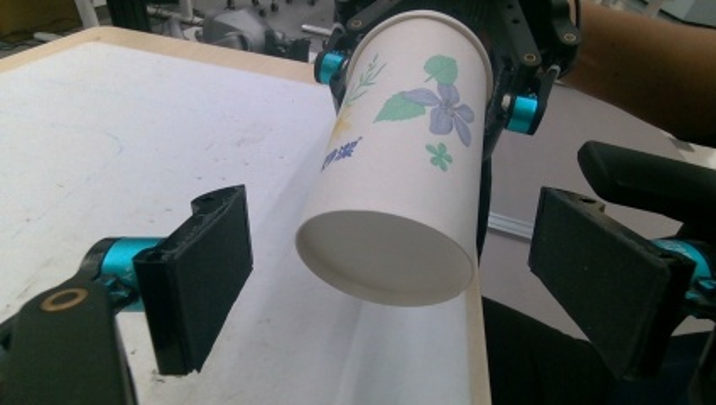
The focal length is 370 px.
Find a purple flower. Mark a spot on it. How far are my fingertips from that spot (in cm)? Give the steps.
Where the fingertips would meet: pixel (389, 226), depth ~ 11.4 cm
Purple flower: pixel (451, 115), depth ~ 11.3 cm
Ahead = object depth - fingertip depth = 11.3 - 11.4 = -0.1 cm
Right of the fingertips ~ 1.9 cm
Down from the fingertips ~ -3.4 cm
Straight-line distance = sqrt(ahead**2 + right**2 + down**2) = sqrt((-0.1)**2 + 1.9**2 + (-3.4)**2) = 3.9 cm
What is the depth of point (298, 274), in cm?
24.6
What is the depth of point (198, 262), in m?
0.073
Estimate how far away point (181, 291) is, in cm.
6.6
